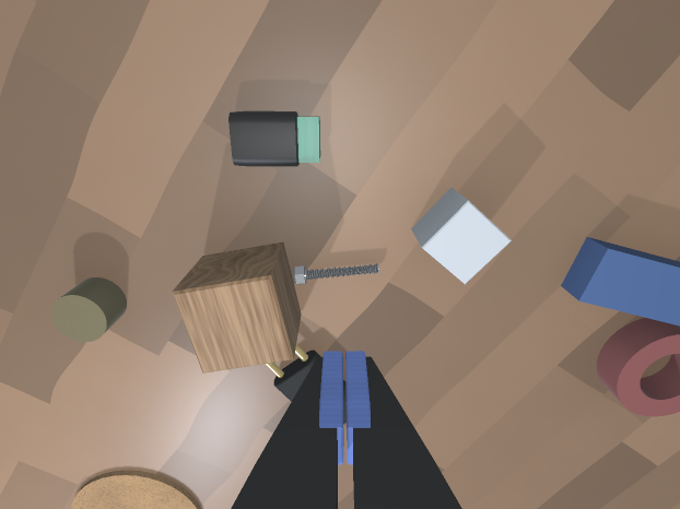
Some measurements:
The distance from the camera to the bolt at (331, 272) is 21.0 cm.
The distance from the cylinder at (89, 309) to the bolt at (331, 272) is 12.6 cm.
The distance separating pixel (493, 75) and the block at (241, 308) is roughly 15.7 cm.
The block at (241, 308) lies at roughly 17.4 cm from the camera.
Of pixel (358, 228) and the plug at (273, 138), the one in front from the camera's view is the plug at (273, 138).
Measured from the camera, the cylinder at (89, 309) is 20.1 cm away.
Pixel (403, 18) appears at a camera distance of 17.2 cm.
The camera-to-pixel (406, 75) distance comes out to 18.1 cm.
